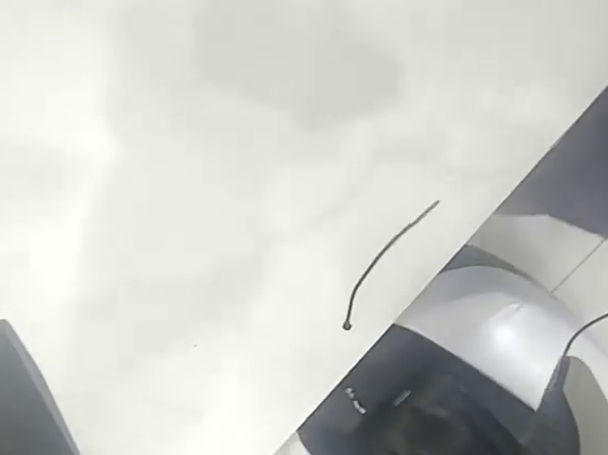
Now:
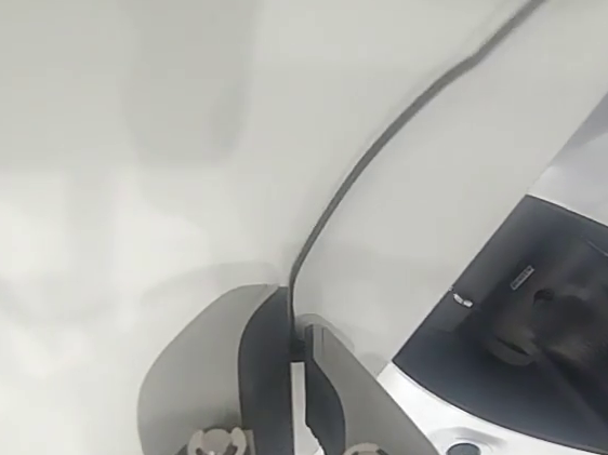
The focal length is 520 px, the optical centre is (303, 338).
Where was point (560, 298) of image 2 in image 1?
[427, 415]
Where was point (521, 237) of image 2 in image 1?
[402, 365]
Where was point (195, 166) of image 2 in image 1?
[344, 247]
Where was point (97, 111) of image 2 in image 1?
[325, 224]
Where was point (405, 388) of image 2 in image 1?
out of view
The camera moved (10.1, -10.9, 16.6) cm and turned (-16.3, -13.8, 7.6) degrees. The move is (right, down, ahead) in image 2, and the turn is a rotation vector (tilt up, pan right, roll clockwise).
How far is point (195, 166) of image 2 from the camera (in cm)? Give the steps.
Same point in image 1: (344, 247)
Lens distortion: small
With the camera's turn undone = (344, 247) rotated by (16.3, 13.8, -7.6) degrees = (461, 58)
Shift in x = 461 - 195 = 266 px
Pixels from centre = 461 - 303 = 158 px
Depth = (focal length * move right - pixels from centre * move ahead) / shift = (520 * 10.1 - 158 * 16.6) / 266 = (5252 - 2622.8) / 266 = 2629.2 / 266 = 9.9 cm
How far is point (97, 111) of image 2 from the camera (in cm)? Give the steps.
Same point in image 1: (325, 224)
Lens distortion: small
With the camera's turn undone = (325, 224) rotated by (16.3, 13.8, -7.6) degrees = (436, 34)
Shift in x = 436 - 97 = 339 px
Pixels from centre = 436 - 303 = 133 px
Depth = (focal length * move right - pixels from centre * move ahead) / shift = (520 * 10.1 - 133 * 16.6) / 339 = (5252 - 2207.8) / 339 = 3044.2 / 339 = 9.0 cm
